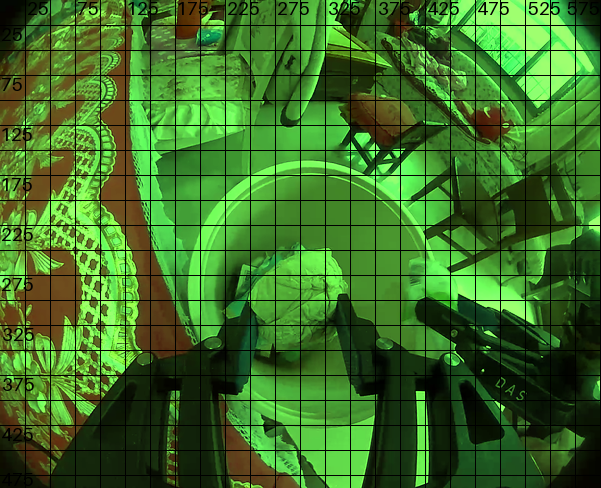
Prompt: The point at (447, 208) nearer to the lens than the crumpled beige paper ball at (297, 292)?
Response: No

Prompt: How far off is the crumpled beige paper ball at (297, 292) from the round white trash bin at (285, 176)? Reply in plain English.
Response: Best guess: 0.155 m.

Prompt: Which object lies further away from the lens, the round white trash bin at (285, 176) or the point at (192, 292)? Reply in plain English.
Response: The round white trash bin at (285, 176) is deeper.

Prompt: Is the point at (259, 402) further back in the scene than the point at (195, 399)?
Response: Yes

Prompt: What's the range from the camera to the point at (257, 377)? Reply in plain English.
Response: About 0.221 m.

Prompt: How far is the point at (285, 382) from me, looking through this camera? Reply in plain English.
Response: It's 0.258 m away.

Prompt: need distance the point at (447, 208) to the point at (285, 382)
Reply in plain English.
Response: roughly 1.670 m

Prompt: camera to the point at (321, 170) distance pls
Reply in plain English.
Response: Looks like 0.235 m.

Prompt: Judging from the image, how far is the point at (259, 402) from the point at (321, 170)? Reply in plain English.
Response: Just about 0.225 m.

